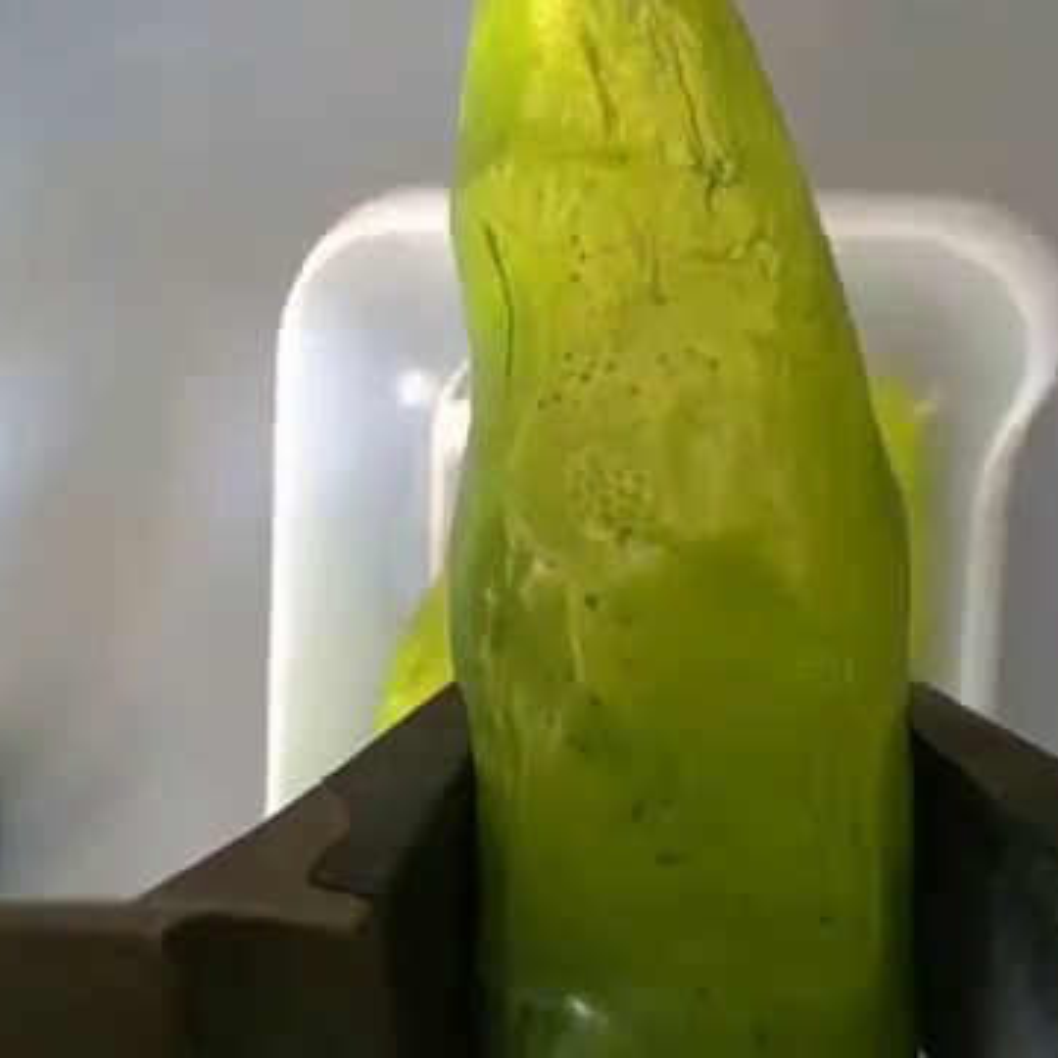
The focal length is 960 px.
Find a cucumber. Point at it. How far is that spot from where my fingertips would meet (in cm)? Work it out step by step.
Where the fingertips would meet: at (681, 706), depth ~ 11.0 cm
Cucumber: at (680, 562), depth ~ 7.1 cm
Forward = object depth - fingertip depth = 7.1 - 11.0 = -3.9 cm
Right of the fingertips ~ -0.4 cm
Down from the fingertips ~ -1.7 cm
Distance = sqrt(forward**2 + right**2 + down**2) = sqrt((-3.9)**2 + (-0.4)**2 + (-1.7)**2) = 4.3 cm
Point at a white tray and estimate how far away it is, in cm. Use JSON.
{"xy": [959, 292], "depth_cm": 24.6}
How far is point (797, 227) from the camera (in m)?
0.077
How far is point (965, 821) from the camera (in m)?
0.075
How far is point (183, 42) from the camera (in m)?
0.262
